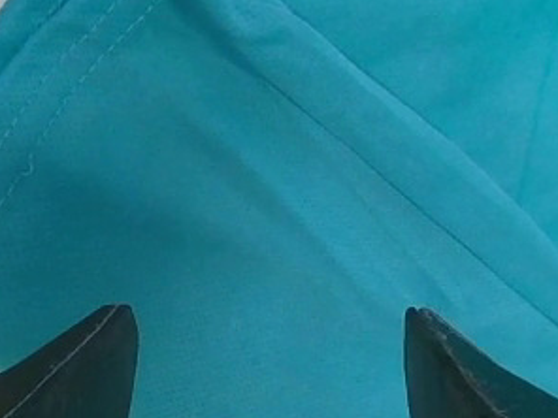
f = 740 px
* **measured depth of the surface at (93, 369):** 12 cm
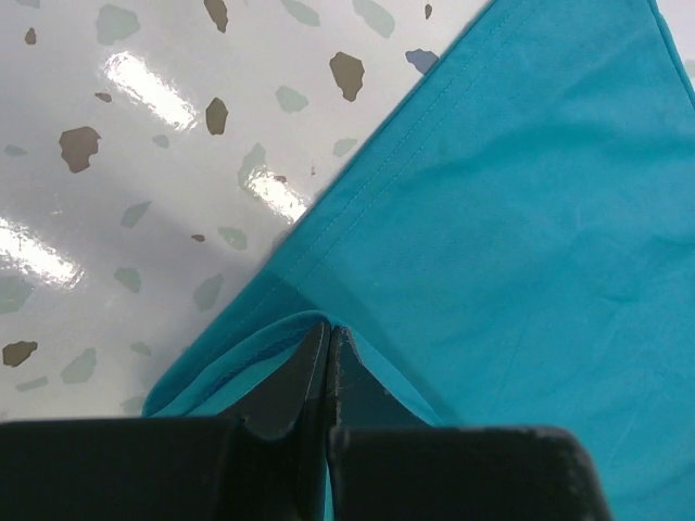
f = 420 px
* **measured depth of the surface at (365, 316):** 21 cm
